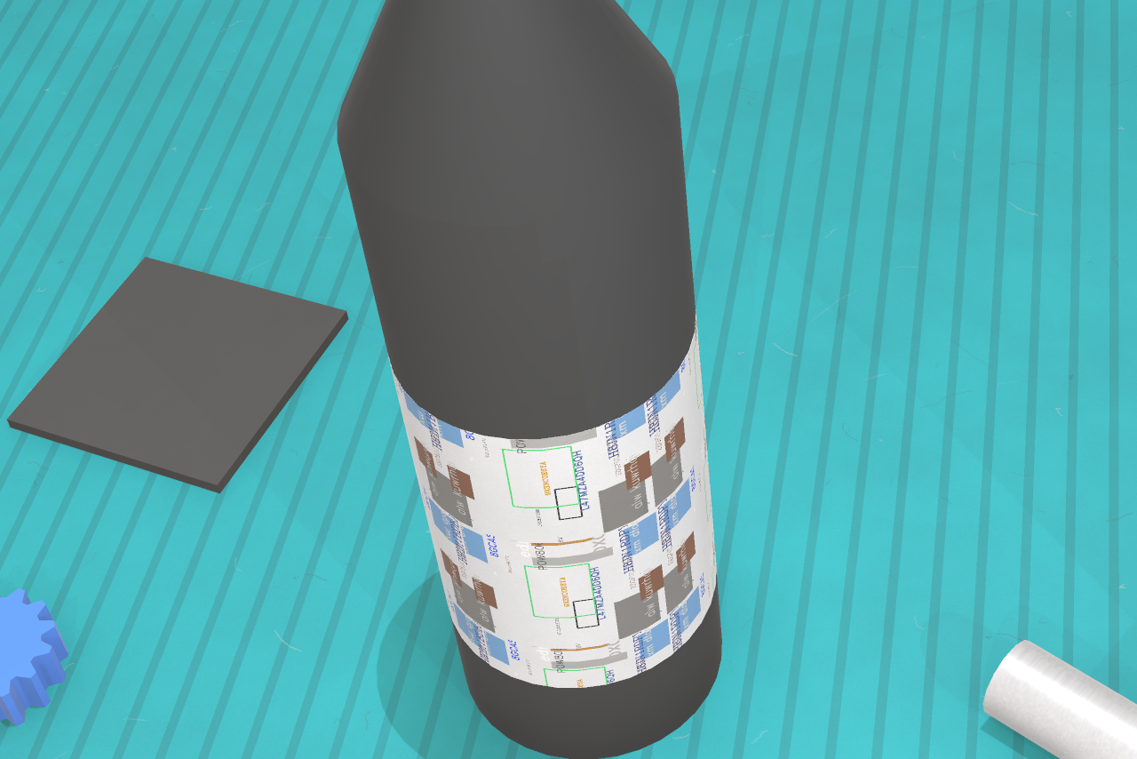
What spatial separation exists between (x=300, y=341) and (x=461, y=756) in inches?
8.14

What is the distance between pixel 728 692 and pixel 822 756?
39 mm

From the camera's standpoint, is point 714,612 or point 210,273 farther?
point 210,273

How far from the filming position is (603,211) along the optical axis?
0.489m

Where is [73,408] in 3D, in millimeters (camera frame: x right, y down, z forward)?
(-192, 11, 778)

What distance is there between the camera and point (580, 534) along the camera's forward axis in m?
0.567

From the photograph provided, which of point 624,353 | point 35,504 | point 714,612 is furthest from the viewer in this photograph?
point 35,504

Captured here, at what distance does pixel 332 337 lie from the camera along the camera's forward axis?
79.6cm

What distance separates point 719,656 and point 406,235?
0.232 m

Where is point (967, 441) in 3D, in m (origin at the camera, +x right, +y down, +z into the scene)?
(0.145, 0.022, 0.726)

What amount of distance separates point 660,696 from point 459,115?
0.771 feet

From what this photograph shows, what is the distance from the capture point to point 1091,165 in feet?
2.697

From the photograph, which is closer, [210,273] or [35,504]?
[35,504]

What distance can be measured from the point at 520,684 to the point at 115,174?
0.367m

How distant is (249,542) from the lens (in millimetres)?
728

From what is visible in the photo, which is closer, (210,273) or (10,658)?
(10,658)

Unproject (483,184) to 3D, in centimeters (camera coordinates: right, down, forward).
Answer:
(-2.0, -4.7, 48.0)

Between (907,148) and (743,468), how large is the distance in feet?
0.620

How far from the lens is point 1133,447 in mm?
716

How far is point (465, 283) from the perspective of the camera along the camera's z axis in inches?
19.65

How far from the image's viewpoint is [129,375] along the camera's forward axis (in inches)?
31.02

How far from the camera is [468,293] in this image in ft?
1.645

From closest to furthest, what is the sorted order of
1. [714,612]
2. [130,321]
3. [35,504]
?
[714,612] < [35,504] < [130,321]
